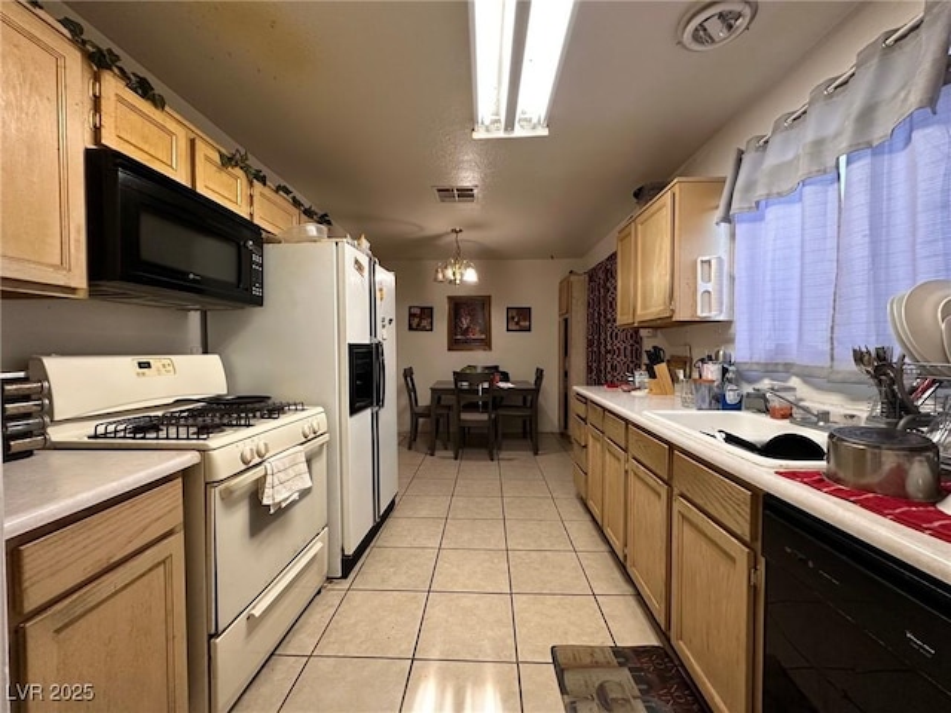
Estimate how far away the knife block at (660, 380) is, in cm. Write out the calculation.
Endpoints: (661, 363), (661, 396)
Actual size ≈ 22.1 cm
Size in pixels = 396 - 363 = 33 px
Focal length ≈ 400 px
Distance = focal length × actual size / size in pixels = 400 × 22.1 / 33 = 267.9 cm
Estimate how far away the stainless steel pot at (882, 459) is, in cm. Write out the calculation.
Endpoints: (826, 449), (940, 471)
Actual size ≈ 23.0 cm
Size in pixels = √((940 - 826)² + (471 - 449)²) = 116 px
Distance = focal length × actual size / size in pixels = 400 × 23.0 / 116 = 79.3 cm
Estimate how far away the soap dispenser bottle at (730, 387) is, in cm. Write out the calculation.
Endpoints: (730, 364), (730, 410)
Actual size ≈ 22.5 cm
Size in pixels = 410 - 364 = 46 px
Distance = focal length × actual size / size in pixels = 400 × 22.5 / 46 = 195.7 cm
